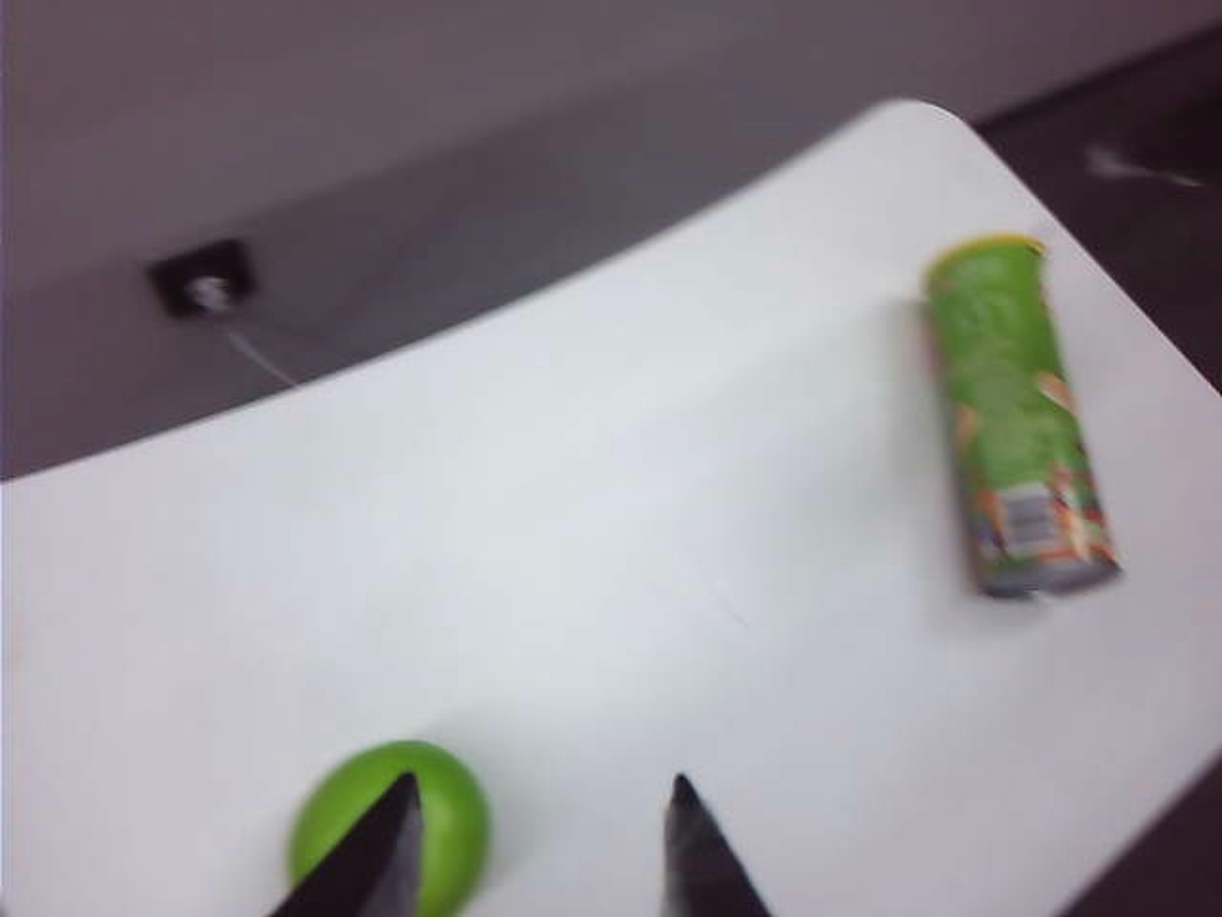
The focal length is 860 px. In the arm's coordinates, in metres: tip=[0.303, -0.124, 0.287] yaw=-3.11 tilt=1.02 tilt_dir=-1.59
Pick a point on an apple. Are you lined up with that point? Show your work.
Apple: pixel (451, 797)
Going straight down, the gripper lands at: (528, 913)
Offset right in the image ≈ -0.035 m
Offset up in the image ≈ 0.038 m
Image right, in the arm's axes = (cos(yaw), sin(yaw)) = (cos(-3.11), sin(-3.11)) = (-1.000, -0.032)
Image up, in the arm's axes = (-sin(yaw), cos(yaw)) = (0.032, -1.000)
Move = offset right × image right + offset up × image up = -0.035 × (-1.000, -0.032) + 0.038 × (0.032, -1.000) = (0.036, -0.037) m
Goal = tip + move = (0.303, -0.124) + (0.036, -0.037) = (0.339, -0.161) m
Length of the move = √(0.036² + (-0.037)²) = 0.052 m
Lined up (within 0.02 m)? 0.052 ≥ 0.02, so no
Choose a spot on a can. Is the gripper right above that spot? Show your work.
Can: pixel (1037, 526)
Going straight down, the gripper lands at: (528, 913)
Offset right in the image ≈ 0.249 m
Offset up in the image ≈ 0.184 m
Image right, in the arm's axes = (cos(yaw), sin(yaw)) = (cos(-3.11), sin(-3.11)) = (-1.000, -0.032)
Image up, in the arm's axes = (-sin(yaw), cos(yaw)) = (0.032, -1.000)
Move = offset right × image right + offset up × image up = 0.249 × (-1.000, -0.032) + 0.184 × (0.032, -1.000) = (-0.243, -0.192) m
Goal = tip + move = (0.303, -0.124) + (-0.243, -0.192) = (0.060, -0.316) m
Length of the move = √((-0.243)² + (-0.192)²) = 0.310 m
Lined up (within 0.02 m)? 0.310 ≥ 0.02, so no
